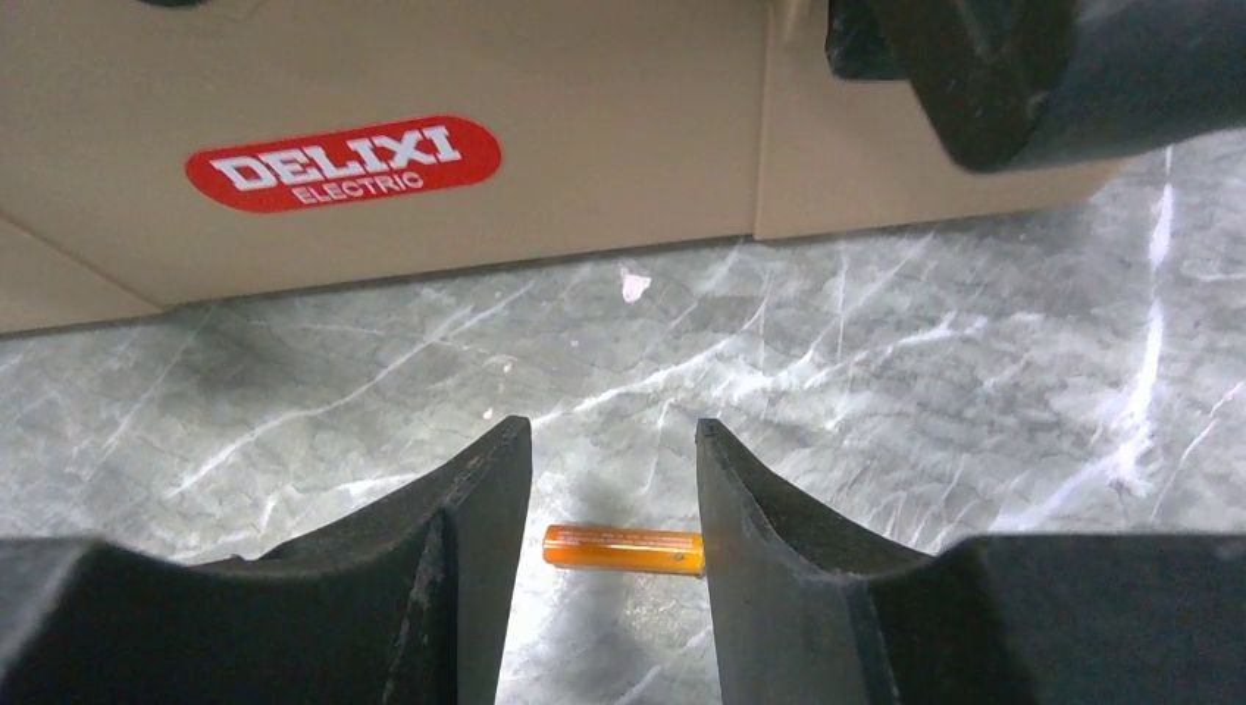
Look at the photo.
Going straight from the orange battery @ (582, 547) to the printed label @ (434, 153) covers 108 mm.
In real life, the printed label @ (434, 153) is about 78 mm long.
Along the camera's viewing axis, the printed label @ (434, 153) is 154 mm out.
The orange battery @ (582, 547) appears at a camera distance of 172 mm.
